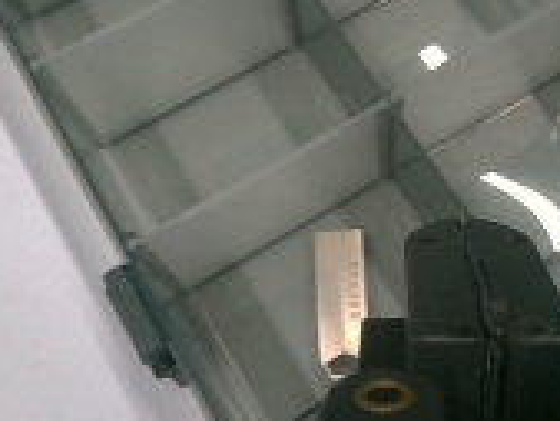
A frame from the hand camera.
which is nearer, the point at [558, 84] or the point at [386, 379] the point at [386, 379]
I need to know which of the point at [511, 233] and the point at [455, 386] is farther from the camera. the point at [511, 233]
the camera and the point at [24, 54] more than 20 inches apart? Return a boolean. false
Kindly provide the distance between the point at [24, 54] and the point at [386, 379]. approx. 5.1 inches
